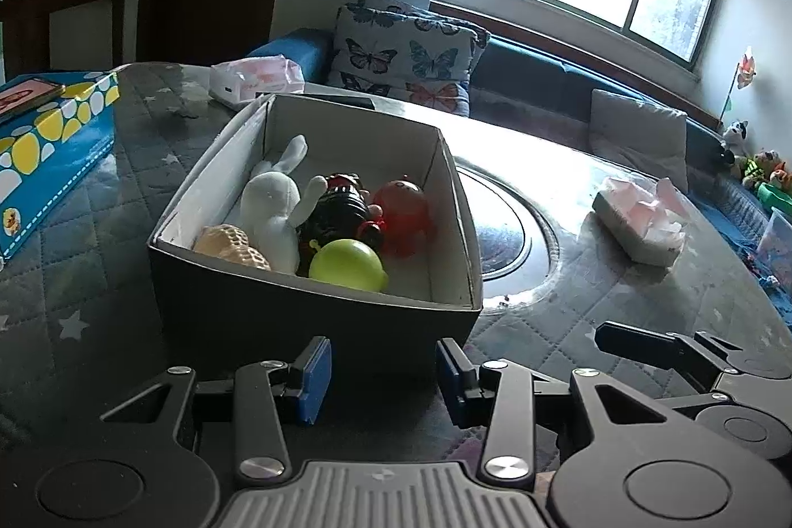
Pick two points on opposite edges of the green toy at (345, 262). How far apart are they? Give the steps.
Real size: about 4.9 cm
Edges: (311, 259), (383, 267)
Size in the image = sqrt((383 - 311)^2 + (267 - 259)^2) = 72 px
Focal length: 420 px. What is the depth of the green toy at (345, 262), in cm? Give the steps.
Depth = focal length * real size / size in the image = 420 * 4.9 / 72 = 28.6 cm
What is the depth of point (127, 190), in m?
0.357
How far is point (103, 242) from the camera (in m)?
0.295
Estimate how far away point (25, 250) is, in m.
0.259
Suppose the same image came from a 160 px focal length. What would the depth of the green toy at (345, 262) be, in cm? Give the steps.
Depth = focal length * real size / size in the image = 160 * 4.9 / 72 = 10.9 cm
